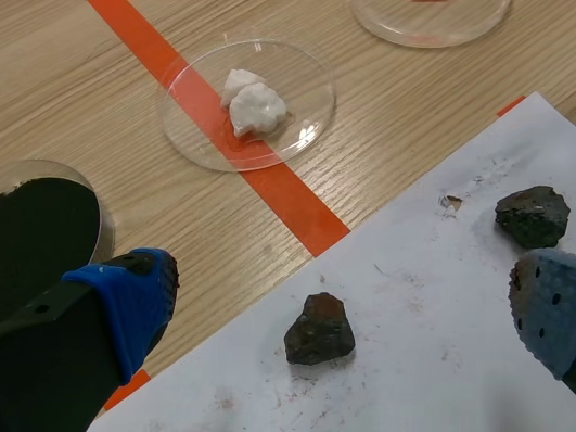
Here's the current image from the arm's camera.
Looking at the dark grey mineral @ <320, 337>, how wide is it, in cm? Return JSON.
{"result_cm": 2.3}
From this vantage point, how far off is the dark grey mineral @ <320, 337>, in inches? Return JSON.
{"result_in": 5.8}
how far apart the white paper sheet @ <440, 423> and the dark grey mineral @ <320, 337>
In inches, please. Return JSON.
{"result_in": 2.1}
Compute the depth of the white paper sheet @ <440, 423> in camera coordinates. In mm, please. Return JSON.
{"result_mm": 149}
